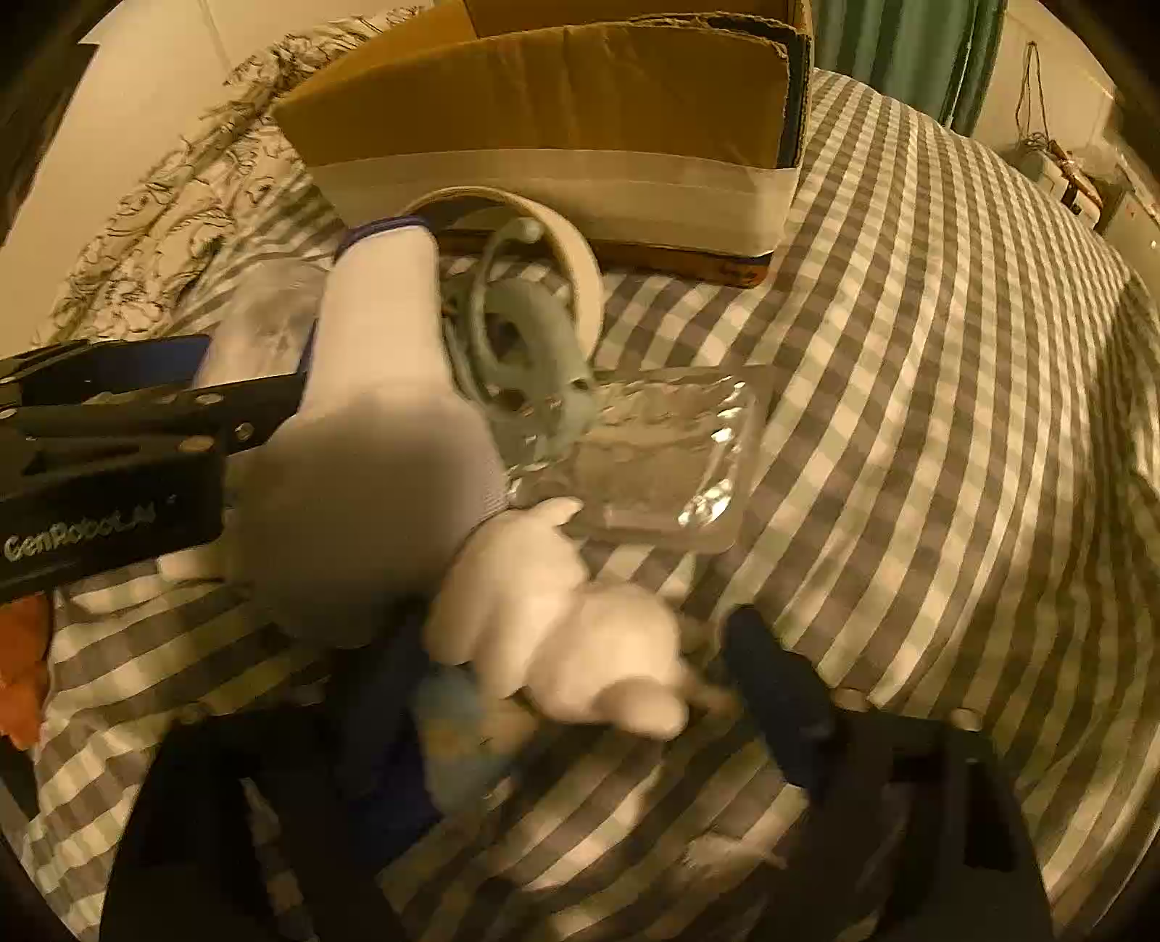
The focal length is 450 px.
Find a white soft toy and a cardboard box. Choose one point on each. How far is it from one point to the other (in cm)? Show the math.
White soft toy: pixel (594, 652), depth ≈ 9.1 cm
Cardboard box: pixel (654, 122), depth ≈ 9.7 cm
Difference in the image plane ≈ 14.3 cm
Depth difference = 9.7 - 9.1 = 0.6 cm
Distance = sqrt(difference in the image plane^2 + depth difference^2) = sqrt(14.3^2 + 0.6^2) = 14.3 cm
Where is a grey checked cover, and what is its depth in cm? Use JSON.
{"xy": [952, 527], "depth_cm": 10.5}
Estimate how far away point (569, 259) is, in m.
0.118
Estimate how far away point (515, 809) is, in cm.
10.1
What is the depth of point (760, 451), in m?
0.131
